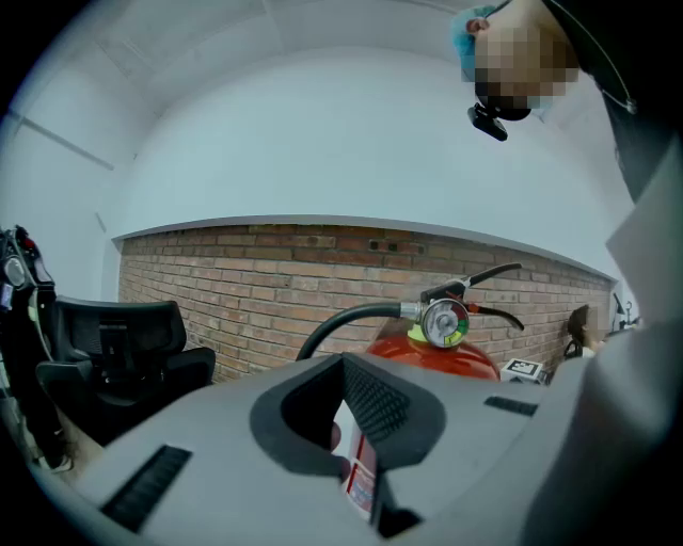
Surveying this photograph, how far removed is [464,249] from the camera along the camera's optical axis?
60.0 cm

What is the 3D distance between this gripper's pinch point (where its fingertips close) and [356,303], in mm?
514

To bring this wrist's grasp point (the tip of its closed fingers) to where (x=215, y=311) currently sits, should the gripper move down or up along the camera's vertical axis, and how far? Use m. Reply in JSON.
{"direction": "down", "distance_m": 0.131}

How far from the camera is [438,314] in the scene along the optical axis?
0.357ft

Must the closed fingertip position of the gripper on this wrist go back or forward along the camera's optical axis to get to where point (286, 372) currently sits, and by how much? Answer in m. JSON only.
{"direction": "back", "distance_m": 0.031}

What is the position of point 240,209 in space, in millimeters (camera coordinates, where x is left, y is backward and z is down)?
(379, -533, -248)

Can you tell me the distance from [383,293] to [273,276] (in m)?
0.46

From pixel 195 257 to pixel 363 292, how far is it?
89.2cm

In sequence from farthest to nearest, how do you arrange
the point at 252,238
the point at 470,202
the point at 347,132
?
the point at 252,238 → the point at 347,132 → the point at 470,202

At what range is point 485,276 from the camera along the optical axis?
0.12 m

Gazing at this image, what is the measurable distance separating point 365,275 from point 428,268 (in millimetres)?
263

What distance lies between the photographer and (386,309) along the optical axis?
141mm

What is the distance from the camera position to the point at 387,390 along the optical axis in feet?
0.21

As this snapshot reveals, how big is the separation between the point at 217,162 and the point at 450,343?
3.317 feet

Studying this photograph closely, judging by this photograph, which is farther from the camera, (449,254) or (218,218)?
(449,254)

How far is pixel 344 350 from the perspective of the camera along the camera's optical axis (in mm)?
604

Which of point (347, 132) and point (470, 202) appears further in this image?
point (347, 132)

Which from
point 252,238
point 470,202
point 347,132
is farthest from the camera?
point 252,238

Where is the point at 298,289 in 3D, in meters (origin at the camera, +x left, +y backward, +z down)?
(0.170, -0.640, 0.062)

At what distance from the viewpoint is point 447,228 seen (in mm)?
491

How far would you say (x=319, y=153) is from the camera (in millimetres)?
527

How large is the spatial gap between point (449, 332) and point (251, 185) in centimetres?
72.7

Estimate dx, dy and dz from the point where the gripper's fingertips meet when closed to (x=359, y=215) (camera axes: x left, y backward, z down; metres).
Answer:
(-0.053, -0.389, -0.242)

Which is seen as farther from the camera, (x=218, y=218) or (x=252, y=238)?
(x=252, y=238)

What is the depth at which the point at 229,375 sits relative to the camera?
2.059 ft

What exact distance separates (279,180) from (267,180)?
0.05m

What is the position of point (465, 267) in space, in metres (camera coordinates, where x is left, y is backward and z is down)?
(-0.545, -0.594, -0.031)
